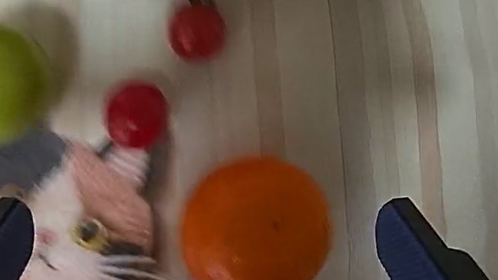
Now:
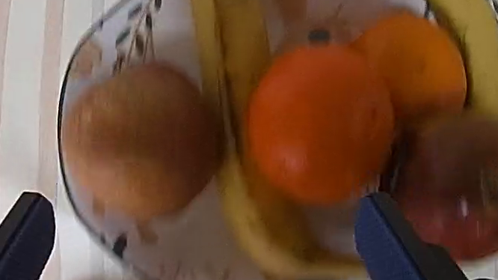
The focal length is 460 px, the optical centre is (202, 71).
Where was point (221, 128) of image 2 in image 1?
out of view
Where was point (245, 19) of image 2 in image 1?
out of view
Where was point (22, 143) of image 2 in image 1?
out of view
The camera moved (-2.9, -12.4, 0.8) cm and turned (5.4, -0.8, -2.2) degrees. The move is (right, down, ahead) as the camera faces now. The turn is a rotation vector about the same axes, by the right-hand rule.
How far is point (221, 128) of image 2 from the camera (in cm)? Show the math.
Same point in image 1: out of view, so can't triangulate
Depth ≈ 19.4 cm
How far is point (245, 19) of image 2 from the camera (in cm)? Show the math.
Same point in image 1: out of view, so can't triangulate
Depth ≈ 20.1 cm
